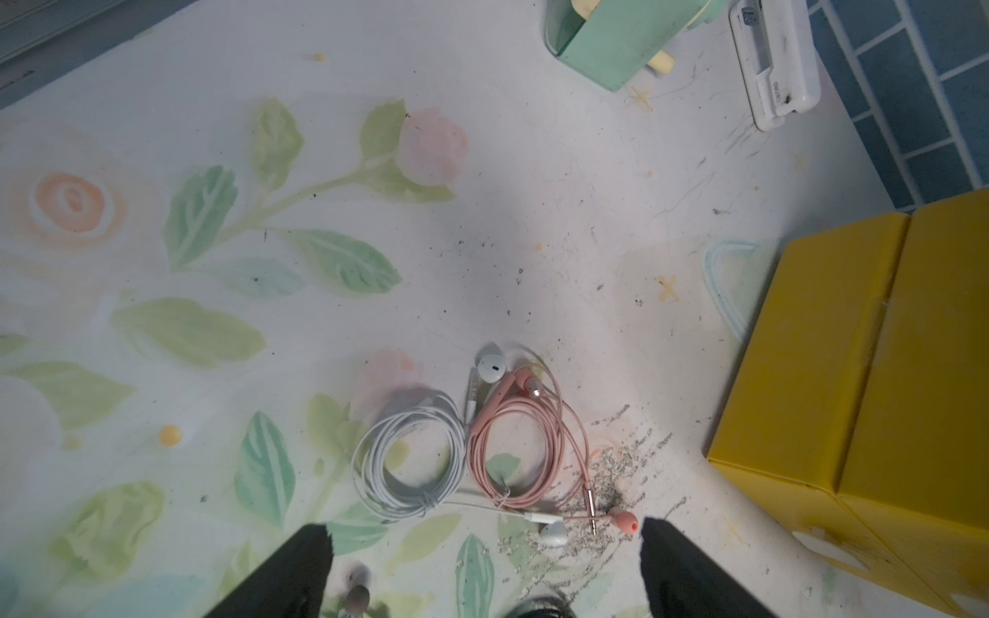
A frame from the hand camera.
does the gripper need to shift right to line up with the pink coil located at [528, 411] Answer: yes
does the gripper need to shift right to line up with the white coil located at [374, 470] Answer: no
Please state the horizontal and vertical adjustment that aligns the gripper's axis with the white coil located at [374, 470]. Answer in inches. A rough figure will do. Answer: left by 2 inches, down by 2 inches
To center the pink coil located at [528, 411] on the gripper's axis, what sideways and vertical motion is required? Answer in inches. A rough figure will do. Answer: right by 1 inch, down by 2 inches
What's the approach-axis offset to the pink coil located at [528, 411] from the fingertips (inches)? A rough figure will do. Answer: about 4 inches
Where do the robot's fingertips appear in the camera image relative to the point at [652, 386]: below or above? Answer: below
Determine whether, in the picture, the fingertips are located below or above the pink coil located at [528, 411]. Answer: below
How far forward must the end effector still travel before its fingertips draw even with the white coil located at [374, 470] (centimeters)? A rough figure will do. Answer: about 6 centimeters
